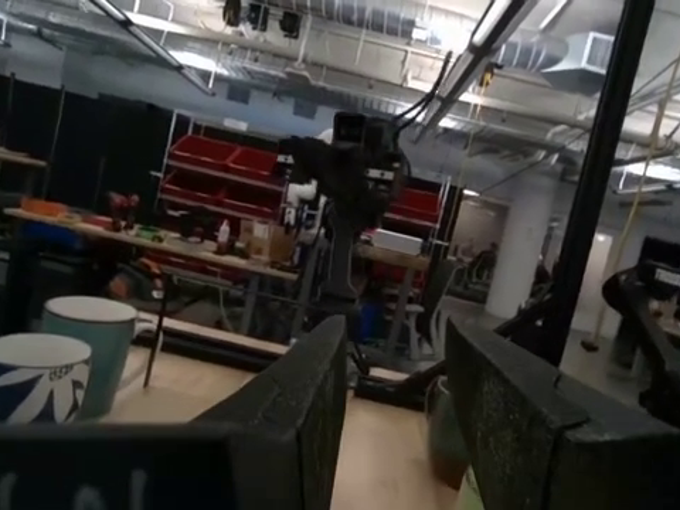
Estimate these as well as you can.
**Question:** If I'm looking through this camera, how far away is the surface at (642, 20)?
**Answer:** Around 0.68 metres

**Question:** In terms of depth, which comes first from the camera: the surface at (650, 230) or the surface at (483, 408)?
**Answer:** The surface at (483, 408)

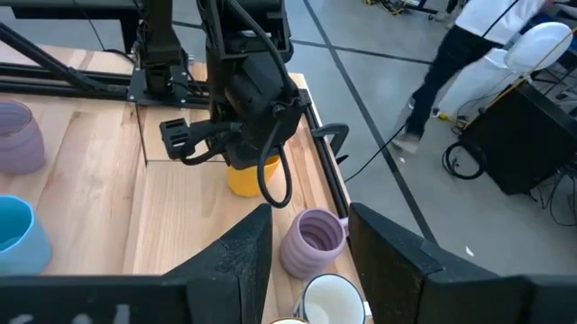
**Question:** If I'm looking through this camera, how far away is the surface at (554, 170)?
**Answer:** Around 1.86 metres

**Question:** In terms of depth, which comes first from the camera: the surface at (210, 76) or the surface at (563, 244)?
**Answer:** The surface at (210, 76)

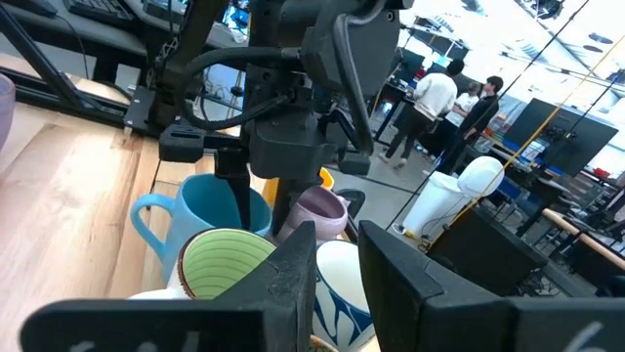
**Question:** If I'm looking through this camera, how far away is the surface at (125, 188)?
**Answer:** Around 0.46 metres

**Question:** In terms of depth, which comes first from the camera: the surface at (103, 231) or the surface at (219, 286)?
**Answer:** The surface at (219, 286)

